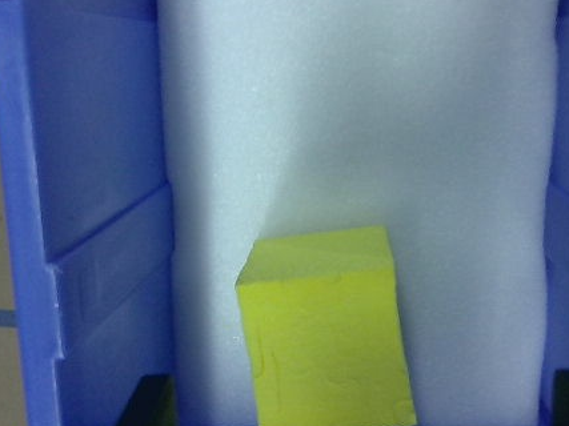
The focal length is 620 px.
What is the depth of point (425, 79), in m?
0.266
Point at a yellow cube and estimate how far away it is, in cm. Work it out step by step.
Pixel: (325, 332)
Edge pixels: (247, 346), (400, 324)
Size in the image = √((400 − 247)² + (346 − 324)²) = 155 px
True size ≈ 5.7 cm
Depth = focal length × true size ÷ size in the image = 620 × 5.7 ÷ 155 = 22.8 cm
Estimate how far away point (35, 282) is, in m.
0.186
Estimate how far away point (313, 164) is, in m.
0.276
